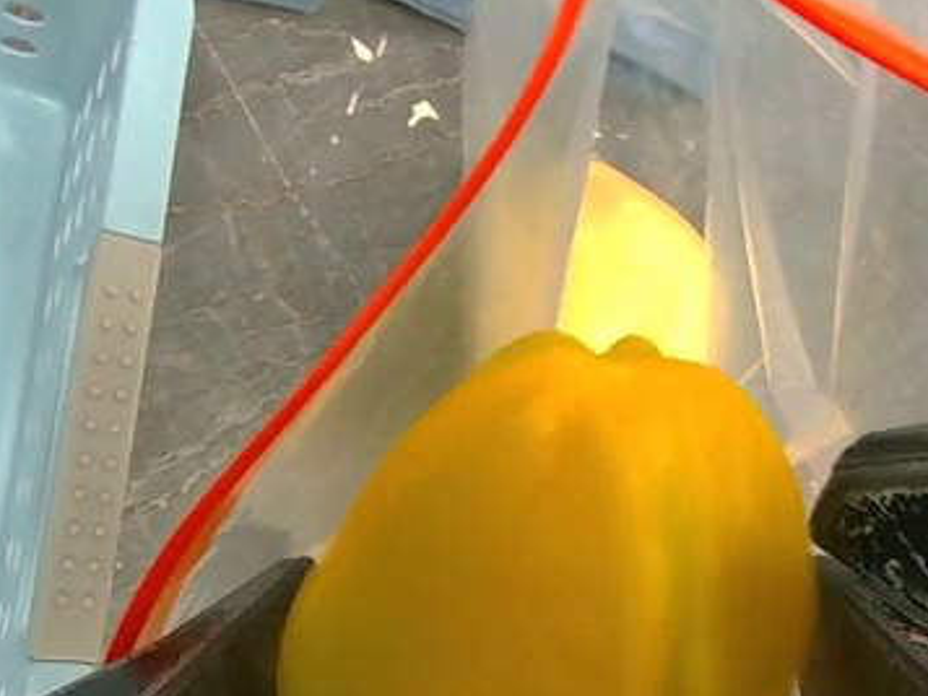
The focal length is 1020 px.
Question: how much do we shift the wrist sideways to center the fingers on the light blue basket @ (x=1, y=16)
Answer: 123 mm to the left or so.

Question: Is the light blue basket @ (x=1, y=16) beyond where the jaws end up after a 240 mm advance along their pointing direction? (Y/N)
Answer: N

